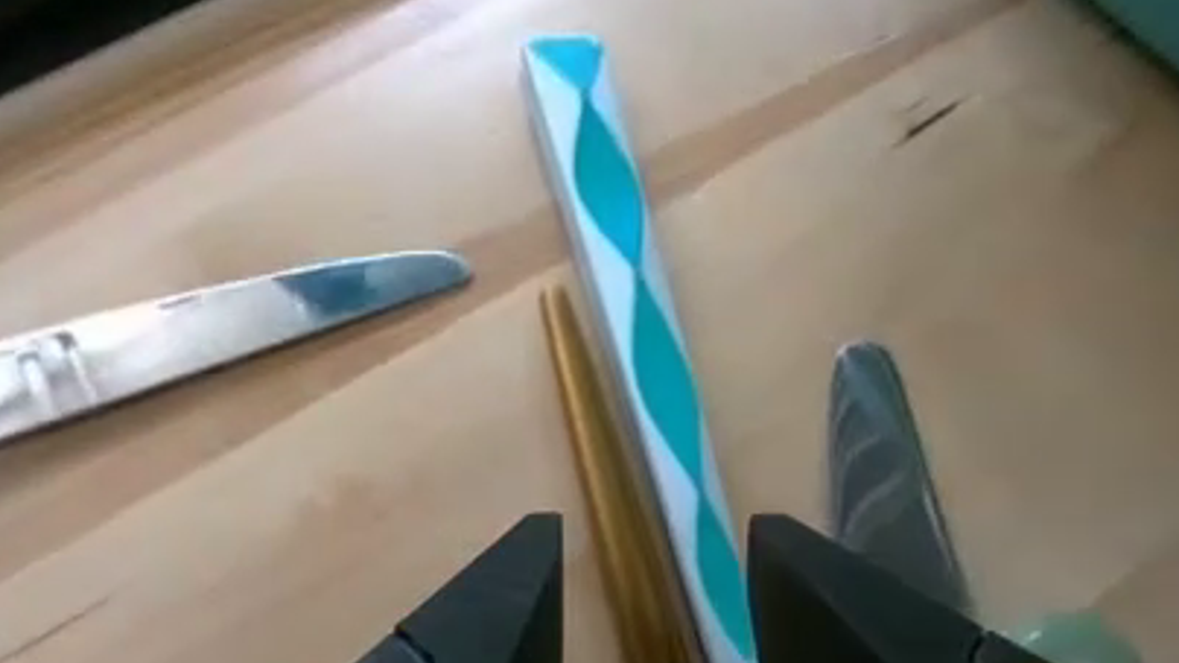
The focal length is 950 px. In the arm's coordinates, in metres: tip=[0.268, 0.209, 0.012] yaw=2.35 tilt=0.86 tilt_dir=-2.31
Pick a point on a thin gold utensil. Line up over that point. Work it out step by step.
Thin gold utensil: at (620, 518)
Where the gripper would land: (665, 608)
Offset right in the picture: about -0.006 m
Offset up in the picture: about 0.013 m
Picture right, in the arm's axes = (cos(yaw), sin(yaw)) = (cos(2.35), sin(2.35)) = (-0.703, 0.711)
Picture up, in the arm's axes = (-sin(yaw), cos(yaw)) = (-0.711, -0.703)
Move = offset right * picture right + offset up * picture up = -0.006 * (-0.703, 0.711) + 0.013 * (-0.711, -0.703) = (-0.005, -0.013) m
New position = tip + move = (0.268, 0.209) + (-0.005, -0.013) = (0.263, 0.196) m
Distance to move = sqrt((-0.005)^2 + (-0.013)^2) = 0.014 m
Already lined up (within 0.02 m)? 0.014 < 0.02, so yes
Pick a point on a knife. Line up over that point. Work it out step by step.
Knife: at (153, 357)
Where the gripper would land: (665, 608)
Offset right in the picture: about -0.079 m
Offset up in the picture: about 0.041 m
Picture right, in the arm's axes = (cos(yaw), sin(yaw)) = (cos(2.35), sin(2.35)) = (-0.703, 0.711)
Picture up, in the arm's axes = (-sin(yaw), cos(yaw)) = (-0.711, -0.703)
Move = offset right * picture right + offset up * picture up = -0.079 * (-0.703, 0.711) + 0.041 * (-0.711, -0.703) = (0.026, -0.085) m
New position = tip + move = (0.268, 0.209) + (0.026, -0.085) = (0.294, 0.124) m
Distance to move = sqrt(0.026^2 + (-0.085)^2) = 0.089 m
Already lined up (within 0.02 m)? 0.089 >= 0.02, so no
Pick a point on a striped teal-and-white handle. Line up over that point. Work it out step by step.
Striped teal-and-white handle: at (631, 255)
Where the gripper would land: (665, 608)
Offset right in the picture: about -0.002 m
Offset up in the picture: about 0.053 m
Picture right, in the arm's axes = (cos(yaw), sin(yaw)) = (cos(2.35), sin(2.35)) = (-0.703, 0.711)
Picture up, in the arm's axes = (-sin(yaw), cos(yaw)) = (-0.711, -0.703)
Move = offset right * picture right + offset up * picture up = -0.002 * (-0.703, 0.711) + 0.053 * (-0.711, -0.703) = (-0.036, -0.039) m
New position = tip + move = (0.268, 0.209) + (-0.036, -0.039) = (0.232, 0.170) m
Distance to move = sqrt((-0.036)^2 + (-0.039)^2) = 0.053 m
Already lined up (within 0.02 m)? 0.053 >= 0.02, so no
